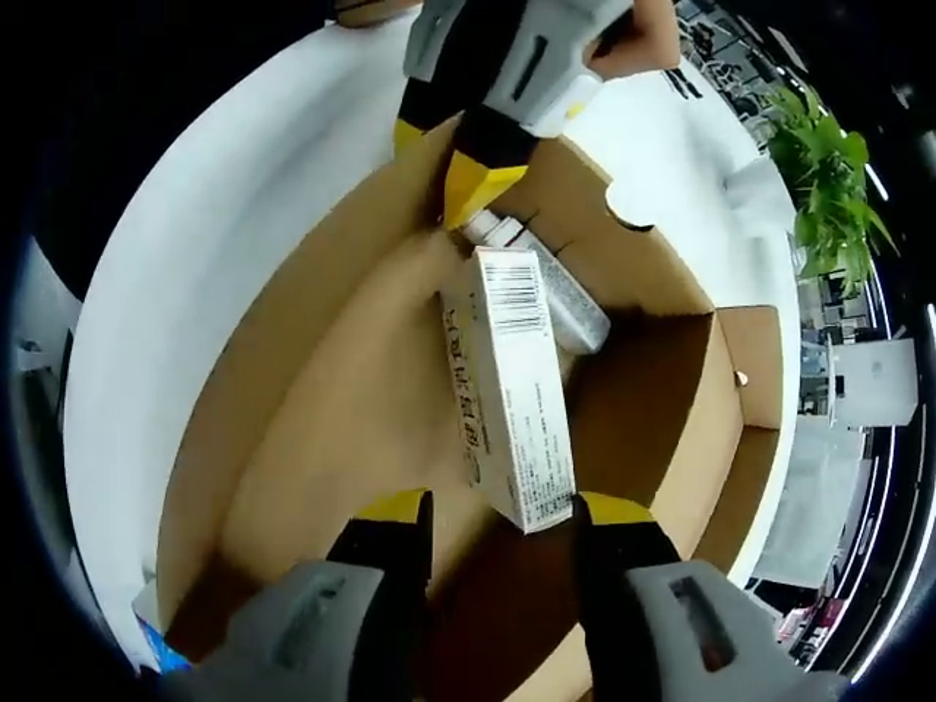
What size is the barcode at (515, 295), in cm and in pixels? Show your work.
Physical size ≈ 2.6 cm
Endpoints: (511, 264), (520, 331)
Apparent size = √((520 - 511)² + (331 - 264)²) = 68 px
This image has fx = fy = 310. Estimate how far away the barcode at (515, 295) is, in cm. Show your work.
Distance from the camera = focal length · physical size / apparent size = 310 · 2.6 / 68 = 11.9 cm
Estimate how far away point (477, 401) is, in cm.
13.4
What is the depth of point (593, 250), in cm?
15.1
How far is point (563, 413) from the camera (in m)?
0.12
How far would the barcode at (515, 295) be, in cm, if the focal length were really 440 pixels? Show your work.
Distance from the camera = focal length · physical size / apparent size = 440 · 2.6 / 68 = 16.8 cm
